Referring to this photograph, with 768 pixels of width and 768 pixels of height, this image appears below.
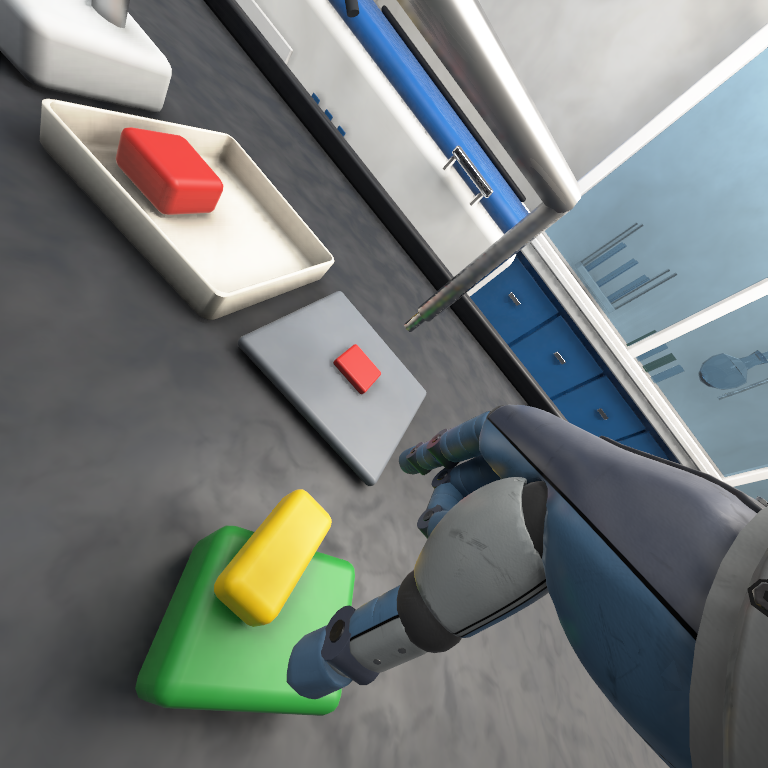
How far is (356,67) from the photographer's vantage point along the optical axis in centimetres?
143.8

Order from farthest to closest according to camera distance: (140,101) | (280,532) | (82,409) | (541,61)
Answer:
(541,61), (140,101), (82,409), (280,532)

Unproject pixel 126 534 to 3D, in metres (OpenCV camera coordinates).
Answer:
(-0.137, 0.080, 0.175)

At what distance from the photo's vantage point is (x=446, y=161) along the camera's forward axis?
150.8 cm

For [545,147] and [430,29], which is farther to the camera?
[545,147]

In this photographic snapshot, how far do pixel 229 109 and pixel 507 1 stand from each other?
3.409 m

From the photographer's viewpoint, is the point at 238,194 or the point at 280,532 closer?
the point at 280,532

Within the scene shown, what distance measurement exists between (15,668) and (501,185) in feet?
7.331

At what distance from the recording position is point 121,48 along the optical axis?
287 millimetres

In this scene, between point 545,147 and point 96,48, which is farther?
point 96,48

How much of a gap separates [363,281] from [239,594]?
0.422 m

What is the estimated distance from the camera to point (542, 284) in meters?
2.173

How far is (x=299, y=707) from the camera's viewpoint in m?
0.153

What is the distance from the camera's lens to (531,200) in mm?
2991

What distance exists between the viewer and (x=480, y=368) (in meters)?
0.629

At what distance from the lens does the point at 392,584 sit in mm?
270

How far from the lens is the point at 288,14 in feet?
4.732

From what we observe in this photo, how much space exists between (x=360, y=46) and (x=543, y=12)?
2.073 m

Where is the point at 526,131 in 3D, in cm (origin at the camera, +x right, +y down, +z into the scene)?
(6.9, -12.3, 16.1)

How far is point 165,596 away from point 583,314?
243.1 cm

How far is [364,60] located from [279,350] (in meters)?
1.786

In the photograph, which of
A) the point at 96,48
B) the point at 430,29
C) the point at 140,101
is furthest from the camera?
the point at 140,101

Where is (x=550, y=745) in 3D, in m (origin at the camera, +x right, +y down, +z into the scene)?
(0.151, 0.327, 0.299)
